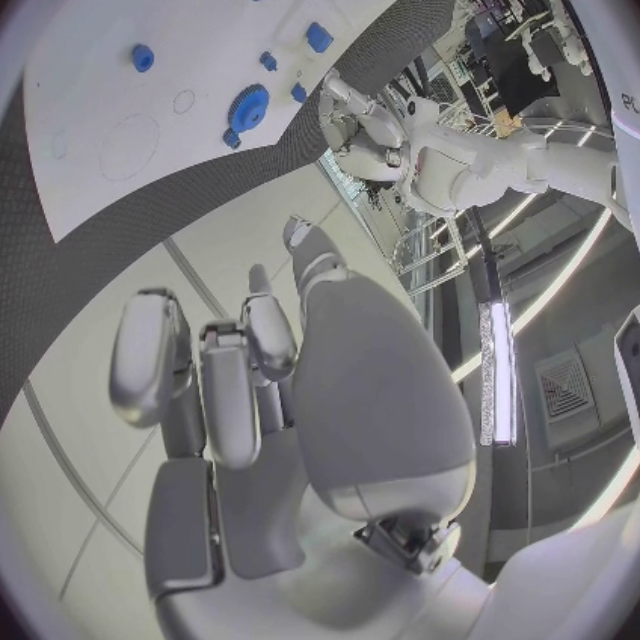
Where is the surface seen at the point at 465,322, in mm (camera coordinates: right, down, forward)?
(1904, 47, 2271)

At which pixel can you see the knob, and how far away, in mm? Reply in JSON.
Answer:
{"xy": [248, 107], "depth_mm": 193}

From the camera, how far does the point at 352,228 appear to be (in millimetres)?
1346

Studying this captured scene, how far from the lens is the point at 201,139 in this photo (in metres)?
0.195

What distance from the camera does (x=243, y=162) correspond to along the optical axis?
341 mm

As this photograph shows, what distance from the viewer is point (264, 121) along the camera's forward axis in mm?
269

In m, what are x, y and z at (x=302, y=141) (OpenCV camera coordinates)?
(-0.047, -0.387, 0.466)

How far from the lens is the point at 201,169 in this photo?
252 millimetres

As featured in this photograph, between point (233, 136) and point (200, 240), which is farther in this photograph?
point (200, 240)

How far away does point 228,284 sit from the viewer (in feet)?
3.290

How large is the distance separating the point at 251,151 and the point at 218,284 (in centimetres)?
75.0

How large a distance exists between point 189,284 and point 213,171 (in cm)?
73.0

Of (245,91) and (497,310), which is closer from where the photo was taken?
(245,91)

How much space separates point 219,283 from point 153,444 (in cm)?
80.2

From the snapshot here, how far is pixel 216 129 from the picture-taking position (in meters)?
0.201

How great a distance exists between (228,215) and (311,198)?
54.8cm

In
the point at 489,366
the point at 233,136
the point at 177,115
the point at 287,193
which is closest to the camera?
the point at 177,115

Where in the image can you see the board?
(132, 79)

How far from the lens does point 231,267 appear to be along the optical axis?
3.321ft
